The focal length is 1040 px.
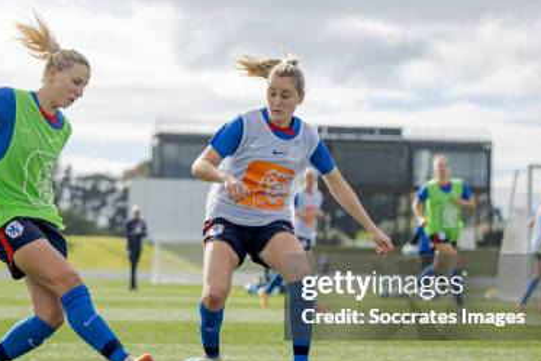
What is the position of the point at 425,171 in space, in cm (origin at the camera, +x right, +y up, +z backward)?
(1039, 58, -7033)

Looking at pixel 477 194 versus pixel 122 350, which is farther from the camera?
pixel 477 194

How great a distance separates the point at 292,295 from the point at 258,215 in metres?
0.56

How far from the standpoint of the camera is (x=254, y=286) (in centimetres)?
2714

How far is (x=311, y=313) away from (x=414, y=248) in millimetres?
13490

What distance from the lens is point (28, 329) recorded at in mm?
5993

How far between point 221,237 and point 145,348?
3871 millimetres

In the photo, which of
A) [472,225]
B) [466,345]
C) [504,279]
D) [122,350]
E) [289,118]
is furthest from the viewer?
[472,225]

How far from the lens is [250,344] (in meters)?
10.7

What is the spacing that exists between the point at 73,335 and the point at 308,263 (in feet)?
18.3

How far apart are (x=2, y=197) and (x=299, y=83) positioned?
6.62 feet

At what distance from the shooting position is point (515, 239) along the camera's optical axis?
893 inches

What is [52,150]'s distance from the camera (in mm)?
5963

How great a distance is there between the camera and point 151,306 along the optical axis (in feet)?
61.7

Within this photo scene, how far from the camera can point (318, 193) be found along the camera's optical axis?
57.1 feet

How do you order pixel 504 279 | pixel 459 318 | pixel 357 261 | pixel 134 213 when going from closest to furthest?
pixel 459 318 < pixel 357 261 < pixel 504 279 < pixel 134 213

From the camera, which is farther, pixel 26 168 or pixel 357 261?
pixel 357 261

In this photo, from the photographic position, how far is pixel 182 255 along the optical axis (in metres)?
46.0

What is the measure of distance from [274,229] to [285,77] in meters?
0.99

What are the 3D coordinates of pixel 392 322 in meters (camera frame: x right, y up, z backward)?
(1.44, -1.68, -12.32)

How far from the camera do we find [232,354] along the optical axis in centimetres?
955

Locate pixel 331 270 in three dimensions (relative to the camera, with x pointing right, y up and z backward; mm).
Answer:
(910, -1347, -15568)

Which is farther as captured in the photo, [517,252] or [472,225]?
[472,225]
